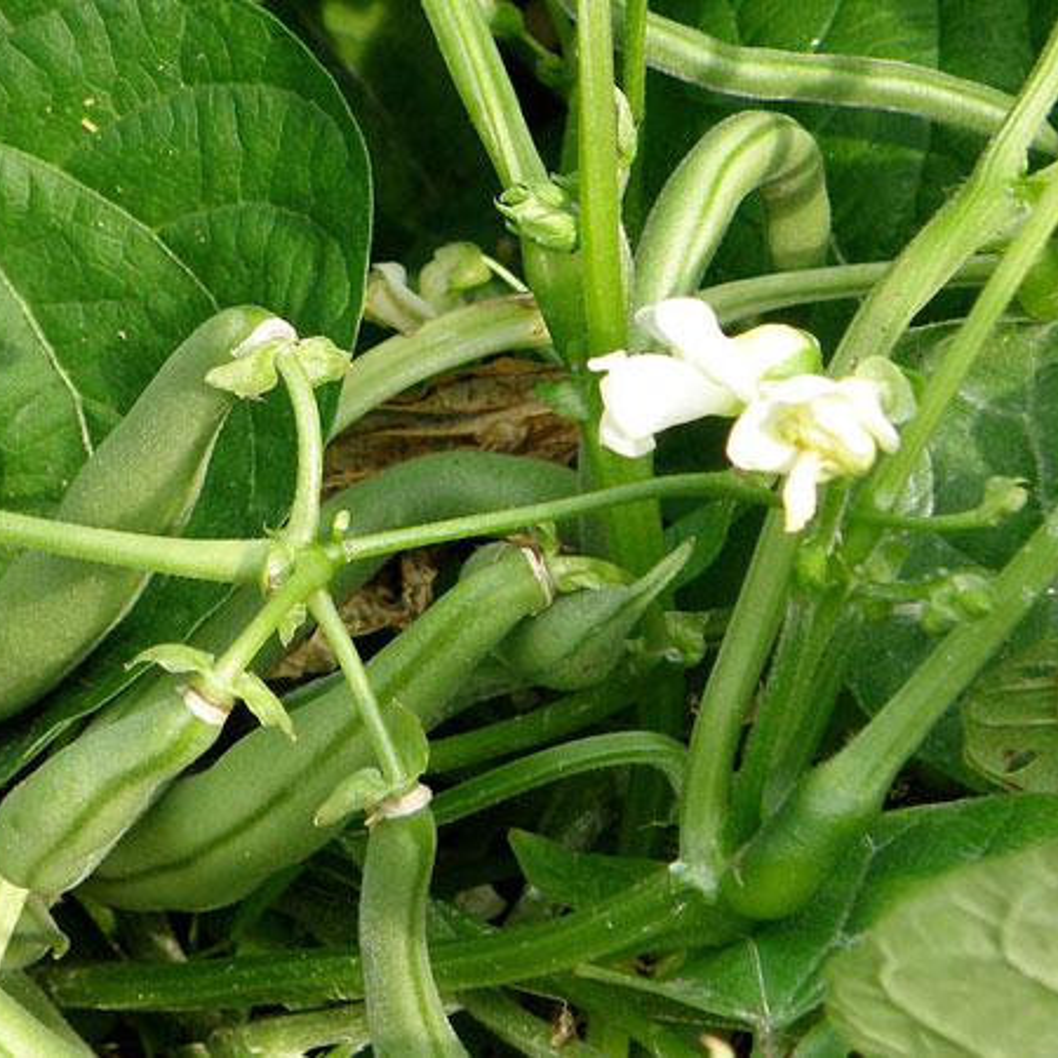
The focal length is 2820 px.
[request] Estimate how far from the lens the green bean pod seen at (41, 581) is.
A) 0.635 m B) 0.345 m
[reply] B
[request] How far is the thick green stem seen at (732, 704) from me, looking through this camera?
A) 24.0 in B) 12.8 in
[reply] B
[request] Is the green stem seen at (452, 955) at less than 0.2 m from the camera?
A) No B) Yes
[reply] A
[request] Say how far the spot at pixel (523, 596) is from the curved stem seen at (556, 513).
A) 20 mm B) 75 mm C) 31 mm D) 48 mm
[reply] A
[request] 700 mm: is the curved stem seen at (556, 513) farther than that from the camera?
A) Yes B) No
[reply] B
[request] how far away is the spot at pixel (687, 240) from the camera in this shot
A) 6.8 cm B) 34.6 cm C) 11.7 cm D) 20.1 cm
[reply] B
